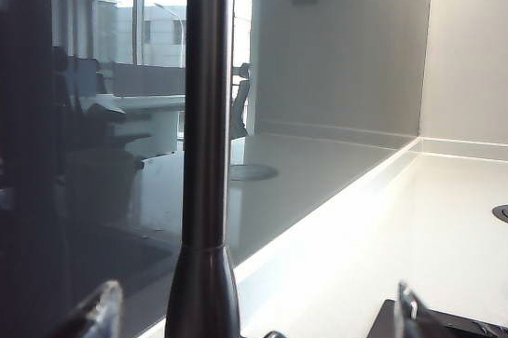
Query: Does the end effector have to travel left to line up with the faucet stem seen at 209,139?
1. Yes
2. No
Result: 1. Yes
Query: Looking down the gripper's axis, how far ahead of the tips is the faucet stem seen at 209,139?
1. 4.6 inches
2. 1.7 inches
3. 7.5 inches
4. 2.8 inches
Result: 1. 4.6 inches
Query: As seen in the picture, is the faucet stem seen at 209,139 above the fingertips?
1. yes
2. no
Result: 1. yes
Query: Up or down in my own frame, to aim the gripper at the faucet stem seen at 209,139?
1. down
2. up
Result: 1. down
